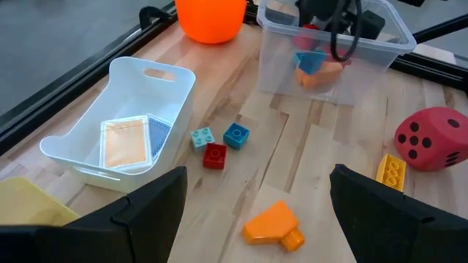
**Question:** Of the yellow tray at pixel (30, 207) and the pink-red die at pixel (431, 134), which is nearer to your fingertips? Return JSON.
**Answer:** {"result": "yellow tray"}

